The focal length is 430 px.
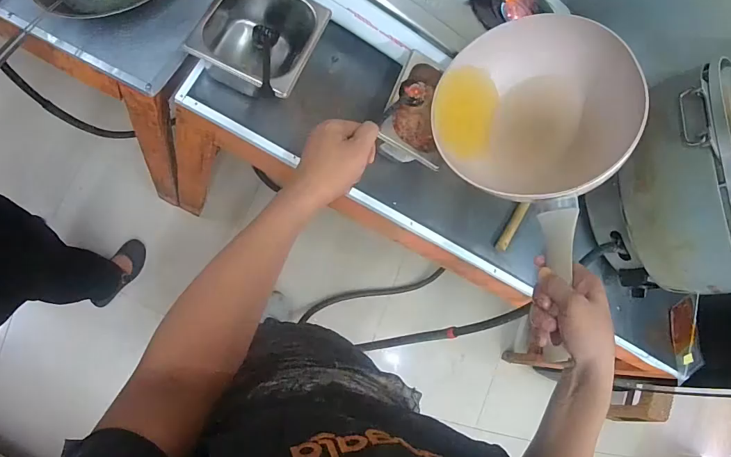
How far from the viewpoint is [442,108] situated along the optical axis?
612 mm

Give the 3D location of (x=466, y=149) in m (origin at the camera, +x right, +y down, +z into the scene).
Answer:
(0.149, -0.116, 0.612)

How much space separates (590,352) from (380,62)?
1.889 ft

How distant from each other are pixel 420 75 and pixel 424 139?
0.10m

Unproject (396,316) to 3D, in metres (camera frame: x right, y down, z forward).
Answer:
(0.122, 0.351, 1.688)

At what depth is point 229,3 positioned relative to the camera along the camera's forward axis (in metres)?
0.59

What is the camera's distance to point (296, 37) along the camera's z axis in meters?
0.64

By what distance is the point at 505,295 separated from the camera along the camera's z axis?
846 mm

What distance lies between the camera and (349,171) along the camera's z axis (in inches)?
16.92

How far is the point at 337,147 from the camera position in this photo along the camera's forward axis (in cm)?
41.6

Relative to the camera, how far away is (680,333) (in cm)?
102.8

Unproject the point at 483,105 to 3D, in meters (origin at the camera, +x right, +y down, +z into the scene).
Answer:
(0.182, -0.188, 0.623)

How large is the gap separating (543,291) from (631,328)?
29.69 inches

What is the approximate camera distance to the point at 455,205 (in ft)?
2.46

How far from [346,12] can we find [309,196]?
40.0 centimetres

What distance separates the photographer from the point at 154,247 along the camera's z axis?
1.34 m
